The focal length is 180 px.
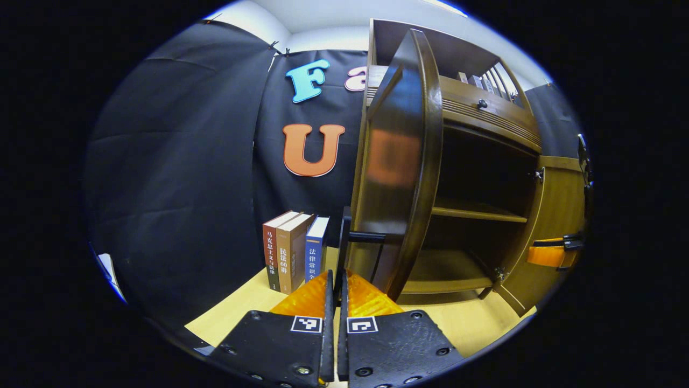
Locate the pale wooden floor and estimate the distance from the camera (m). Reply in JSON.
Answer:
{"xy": [236, 307], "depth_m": 0.296}

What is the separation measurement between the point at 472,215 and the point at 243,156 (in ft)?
2.80

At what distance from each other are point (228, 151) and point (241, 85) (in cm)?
34.9

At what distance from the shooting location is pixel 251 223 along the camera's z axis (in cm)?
75.7

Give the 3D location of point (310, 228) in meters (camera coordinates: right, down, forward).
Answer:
(-0.080, 0.090, 0.404)

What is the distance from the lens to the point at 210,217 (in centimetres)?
53.7

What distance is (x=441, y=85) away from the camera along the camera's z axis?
0.865ft

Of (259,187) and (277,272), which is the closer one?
(277,272)

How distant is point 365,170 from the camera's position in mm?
319

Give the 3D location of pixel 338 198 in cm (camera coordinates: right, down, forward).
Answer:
(-2.3, 1.3, 81.8)

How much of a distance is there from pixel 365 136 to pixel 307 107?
23.57 inches

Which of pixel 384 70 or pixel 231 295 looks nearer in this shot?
pixel 384 70

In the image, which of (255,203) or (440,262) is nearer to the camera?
(440,262)

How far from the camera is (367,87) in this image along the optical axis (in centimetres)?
29.0

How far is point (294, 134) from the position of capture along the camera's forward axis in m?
0.75

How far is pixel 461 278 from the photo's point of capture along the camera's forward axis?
423 mm

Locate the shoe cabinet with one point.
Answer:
(484,115)

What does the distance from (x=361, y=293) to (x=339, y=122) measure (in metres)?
0.80

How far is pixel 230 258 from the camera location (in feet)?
2.10
